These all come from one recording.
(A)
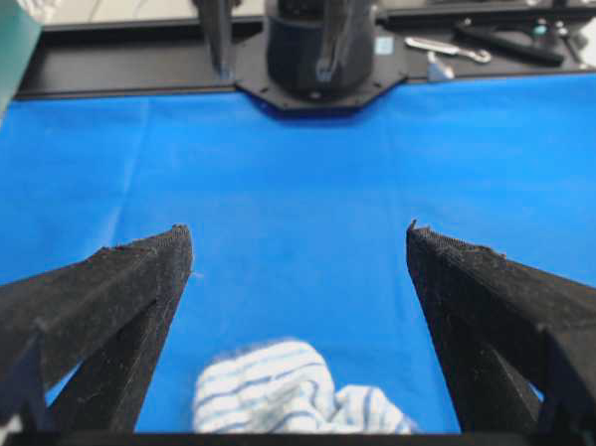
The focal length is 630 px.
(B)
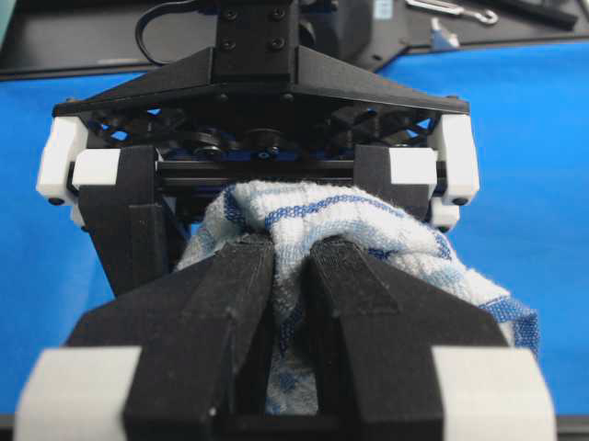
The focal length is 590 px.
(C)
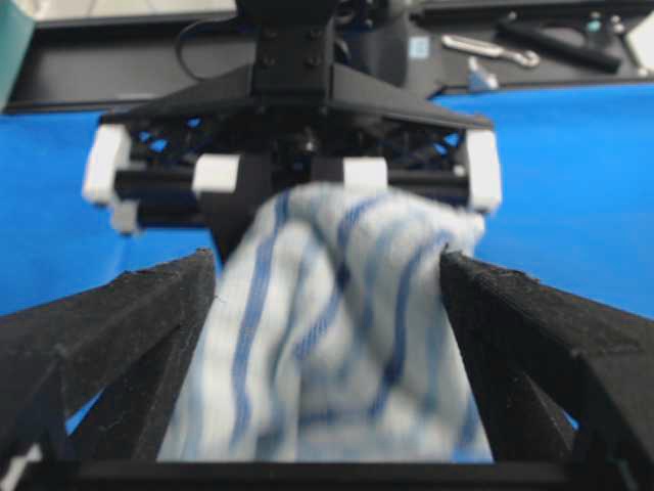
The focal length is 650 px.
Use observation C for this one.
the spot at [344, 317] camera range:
6.9 inches
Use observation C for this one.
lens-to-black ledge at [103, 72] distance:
30.0 inches
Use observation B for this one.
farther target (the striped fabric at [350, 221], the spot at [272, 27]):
The spot at [272, 27]
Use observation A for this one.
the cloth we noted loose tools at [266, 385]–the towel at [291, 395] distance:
0.9 inches
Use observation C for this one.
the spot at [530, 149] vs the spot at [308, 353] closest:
The spot at [308, 353]
